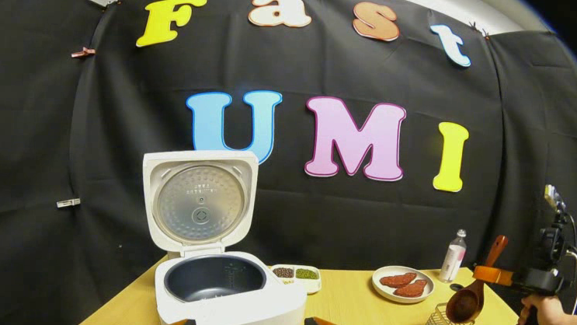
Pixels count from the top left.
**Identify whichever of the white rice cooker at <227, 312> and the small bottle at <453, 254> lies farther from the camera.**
small bottle

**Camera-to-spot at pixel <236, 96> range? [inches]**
31.4

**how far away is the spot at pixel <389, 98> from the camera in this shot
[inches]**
31.8

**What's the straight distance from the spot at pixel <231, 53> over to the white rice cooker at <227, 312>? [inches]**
33.6

